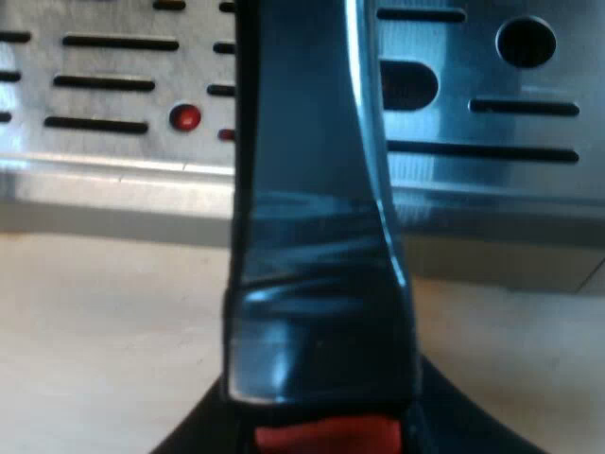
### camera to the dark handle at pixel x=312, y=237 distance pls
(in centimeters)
7.8 cm

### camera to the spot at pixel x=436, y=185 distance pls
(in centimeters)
18.5 cm

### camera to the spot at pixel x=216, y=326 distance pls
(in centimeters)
23.9 cm

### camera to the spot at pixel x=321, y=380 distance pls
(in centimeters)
7.5 cm

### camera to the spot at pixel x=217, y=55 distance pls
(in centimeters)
20.3 cm

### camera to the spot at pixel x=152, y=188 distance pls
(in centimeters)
19.8 cm

